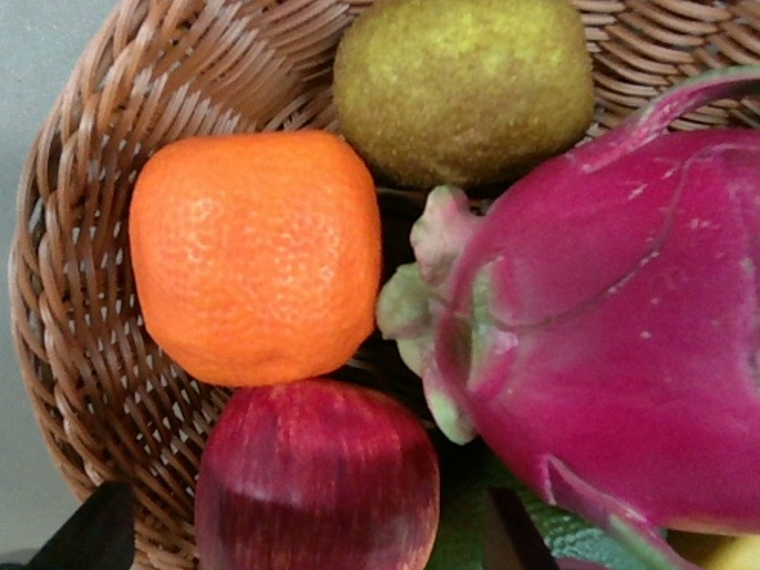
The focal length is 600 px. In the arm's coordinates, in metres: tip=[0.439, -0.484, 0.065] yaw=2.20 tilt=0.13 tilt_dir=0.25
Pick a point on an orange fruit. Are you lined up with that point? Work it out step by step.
Orange fruit: pixel (255, 227)
Going straight down, the gripper lands at: (309, 520)
Offset right in the image ≈ -0.009 m
Offset up in the image ≈ 0.082 m
Image right, in the arm's axes = (cos(yaw), sin(yaw)) = (cos(2.20), sin(2.20)) = (-0.589, 0.808)
Image up, in the arm's axes = (-sin(yaw), cos(yaw)) = (-0.808, -0.589)
Move = offset right × image right + offset up × image up = -0.009 × (-0.589, 0.808) + 0.082 × (-0.808, -0.589) = (-0.061, -0.056) m
New position = tip + move = (0.439, -0.484) + (-0.061, -0.056) = (0.378, -0.540) m
Distance to move = √((-0.061)² + (-0.056)²) = 0.083 m
Lined up (within 0.02 m)? 0.083 ≥ 0.02, so no
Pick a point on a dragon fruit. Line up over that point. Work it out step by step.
Dragon fruit: pixel (622, 327)
Going straight down, the gripper lands at: (309, 520)
Offset right in the image ≈ 0.066 m
Offset up in the image ≈ 0.064 m
Image right, in the arm's axes = (cos(yaw), sin(yaw)) = (cos(2.20), sin(2.20)) = (-0.589, 0.808)
Image up, in the arm's axes = (-sin(yaw), cos(yaw)) = (-0.808, -0.589)
Move = offset right × image right + offset up × image up = 0.066 × (-0.589, 0.808) + 0.064 × (-0.808, -0.589) = (-0.091, 0.016) m
New position = tip + move = (0.439, -0.484) + (-0.091, 0.016) = (0.348, -0.468) m
Distance to move = √((-0.091)² + 0.016²) = 0.092 m
Already lined up (within 0.02 m)? 0.092 ≥ 0.02, so no
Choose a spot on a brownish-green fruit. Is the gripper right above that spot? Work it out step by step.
Brownish-green fruit: pixel (466, 83)
Going straight down, the gripper lands at: (309, 520)
Offset right in the image ≈ 0.040 m
Offset up in the image ≈ 0.114 m
Image right, in the arm's axes = (cos(yaw), sin(yaw)) = (cos(2.20), sin(2.20)) = (-0.589, 0.808)
Image up, in the arm's axes = (-sin(yaw), cos(yaw)) = (-0.808, -0.589)
Move = offset right × image right + offset up × image up = 0.040 × (-0.589, 0.808) + 0.114 × (-0.808, -0.589) = (-0.116, -0.035) m
New position = tip + move = (0.439, -0.484) + (-0.116, -0.035) = (0.323, -0.519) m
Distance to move = √((-0.116)² + (-0.035)²) = 0.121 m
Lined up (within 0.02 m)? 0.121 ≥ 0.02, so no
